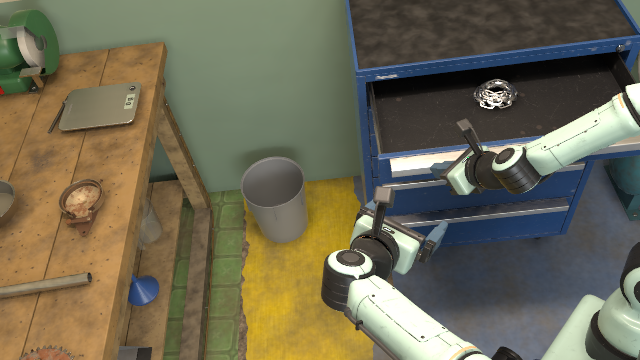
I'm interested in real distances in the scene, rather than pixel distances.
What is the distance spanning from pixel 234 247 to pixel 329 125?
61.3 centimetres

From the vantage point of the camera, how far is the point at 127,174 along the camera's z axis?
147.8 cm

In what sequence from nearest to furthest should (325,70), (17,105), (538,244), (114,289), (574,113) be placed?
(114,289) < (574,113) < (17,105) < (325,70) < (538,244)

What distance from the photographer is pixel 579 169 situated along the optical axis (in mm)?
1653

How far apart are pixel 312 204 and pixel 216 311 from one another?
0.577 m

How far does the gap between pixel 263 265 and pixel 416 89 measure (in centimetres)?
102.5

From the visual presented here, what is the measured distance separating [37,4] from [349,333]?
1.450 meters

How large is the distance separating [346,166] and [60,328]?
1.378 meters

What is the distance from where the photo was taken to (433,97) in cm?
145.2

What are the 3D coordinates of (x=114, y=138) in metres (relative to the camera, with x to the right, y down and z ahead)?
(-0.566, -0.114, 1.569)

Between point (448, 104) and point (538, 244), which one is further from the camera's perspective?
point (538, 244)

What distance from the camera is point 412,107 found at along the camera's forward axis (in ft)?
4.720

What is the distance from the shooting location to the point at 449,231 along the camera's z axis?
1.932 m

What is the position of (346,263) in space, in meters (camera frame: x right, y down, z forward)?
(0.033, 0.105, 0.715)

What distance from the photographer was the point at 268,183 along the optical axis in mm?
2265

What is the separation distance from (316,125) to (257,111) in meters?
0.233

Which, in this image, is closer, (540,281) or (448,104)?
(448,104)

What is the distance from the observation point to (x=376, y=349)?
6.353 feet

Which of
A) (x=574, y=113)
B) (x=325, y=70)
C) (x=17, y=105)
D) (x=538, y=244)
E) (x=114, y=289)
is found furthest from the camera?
(x=538, y=244)

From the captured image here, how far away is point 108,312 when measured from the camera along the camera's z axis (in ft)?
4.037

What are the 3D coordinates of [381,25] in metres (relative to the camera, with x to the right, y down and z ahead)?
(0.160, -0.403, 1.487)

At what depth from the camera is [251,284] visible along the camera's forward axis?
7.048 feet

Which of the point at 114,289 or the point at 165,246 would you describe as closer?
the point at 114,289
